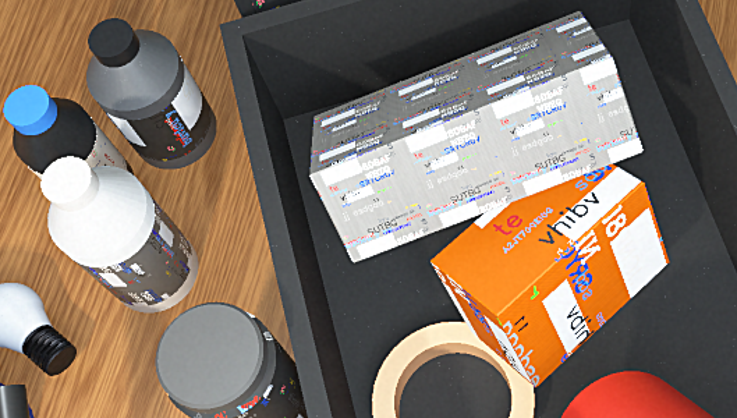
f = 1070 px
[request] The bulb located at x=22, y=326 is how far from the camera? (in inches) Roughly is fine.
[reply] approximately 29 inches
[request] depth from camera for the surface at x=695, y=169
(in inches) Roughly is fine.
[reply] approximately 29 inches
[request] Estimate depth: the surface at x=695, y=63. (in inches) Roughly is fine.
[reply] approximately 26 inches
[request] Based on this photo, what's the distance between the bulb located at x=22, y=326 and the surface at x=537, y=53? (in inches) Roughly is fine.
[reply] approximately 15 inches
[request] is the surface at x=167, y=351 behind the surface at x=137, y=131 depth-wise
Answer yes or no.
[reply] no
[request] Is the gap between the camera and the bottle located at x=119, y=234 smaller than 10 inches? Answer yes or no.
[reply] no
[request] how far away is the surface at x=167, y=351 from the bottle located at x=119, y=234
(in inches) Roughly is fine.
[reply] approximately 4 inches
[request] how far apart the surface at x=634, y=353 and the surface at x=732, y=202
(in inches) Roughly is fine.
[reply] approximately 5 inches
